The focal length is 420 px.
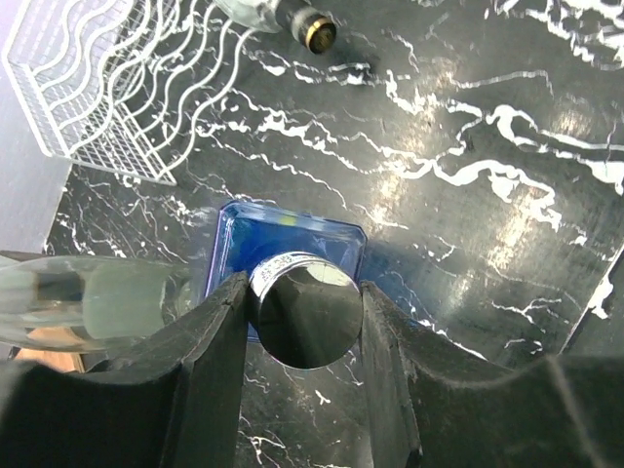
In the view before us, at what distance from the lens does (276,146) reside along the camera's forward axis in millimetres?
425

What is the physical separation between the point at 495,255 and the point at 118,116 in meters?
0.532

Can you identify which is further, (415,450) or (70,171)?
(70,171)

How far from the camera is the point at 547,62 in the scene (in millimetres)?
290

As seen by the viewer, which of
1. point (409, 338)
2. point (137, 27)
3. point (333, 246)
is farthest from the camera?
point (137, 27)

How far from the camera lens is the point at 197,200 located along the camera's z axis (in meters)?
0.485

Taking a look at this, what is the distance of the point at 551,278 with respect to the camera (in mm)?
273

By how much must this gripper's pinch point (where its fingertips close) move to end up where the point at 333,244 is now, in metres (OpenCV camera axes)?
(0.013, -0.015, 0.034)

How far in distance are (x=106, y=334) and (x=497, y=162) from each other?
36.5 centimetres

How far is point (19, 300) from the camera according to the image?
0.377 metres

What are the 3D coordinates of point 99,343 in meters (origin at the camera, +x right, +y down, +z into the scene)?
(-0.196, 0.101, 0.386)

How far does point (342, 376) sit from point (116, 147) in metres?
0.446

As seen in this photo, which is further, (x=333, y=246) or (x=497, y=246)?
(x=497, y=246)

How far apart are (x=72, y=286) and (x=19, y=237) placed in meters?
0.378

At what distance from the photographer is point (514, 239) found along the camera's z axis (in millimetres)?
288

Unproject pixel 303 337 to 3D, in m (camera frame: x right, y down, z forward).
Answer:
(-0.002, 0.031, 0.128)

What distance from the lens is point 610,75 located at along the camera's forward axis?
0.267 metres

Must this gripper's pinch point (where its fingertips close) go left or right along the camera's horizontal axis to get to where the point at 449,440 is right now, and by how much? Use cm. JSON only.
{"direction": "right", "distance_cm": 2.2}

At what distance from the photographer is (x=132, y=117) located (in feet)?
1.904

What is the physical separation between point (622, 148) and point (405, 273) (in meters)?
0.162

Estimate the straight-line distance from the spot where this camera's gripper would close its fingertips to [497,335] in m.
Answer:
0.196

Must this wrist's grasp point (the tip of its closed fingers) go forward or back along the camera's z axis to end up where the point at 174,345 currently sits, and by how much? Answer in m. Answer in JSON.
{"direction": "back", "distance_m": 0.064}

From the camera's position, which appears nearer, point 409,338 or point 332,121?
point 409,338

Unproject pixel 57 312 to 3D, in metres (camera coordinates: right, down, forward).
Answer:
(-0.239, 0.073, 0.390)

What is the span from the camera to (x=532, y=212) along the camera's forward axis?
0.930 ft

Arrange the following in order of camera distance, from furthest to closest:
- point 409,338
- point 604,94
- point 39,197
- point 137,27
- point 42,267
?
point 39,197 → point 137,27 → point 42,267 → point 604,94 → point 409,338
